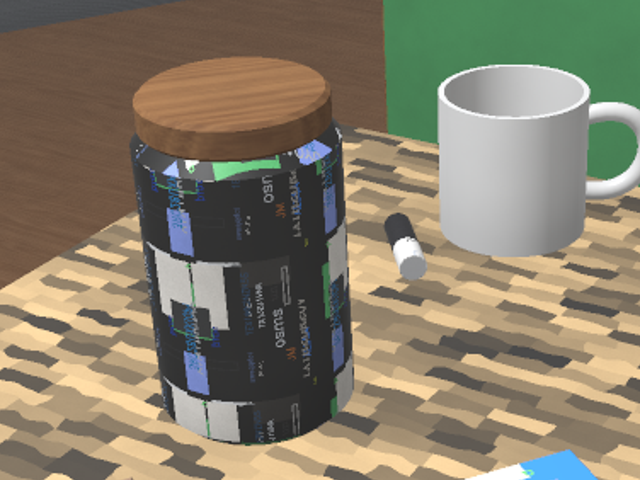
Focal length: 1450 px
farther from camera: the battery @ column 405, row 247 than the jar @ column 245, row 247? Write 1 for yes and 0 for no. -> 1
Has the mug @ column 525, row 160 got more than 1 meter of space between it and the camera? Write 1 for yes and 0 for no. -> 0
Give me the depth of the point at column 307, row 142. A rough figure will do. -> 0.56 meters
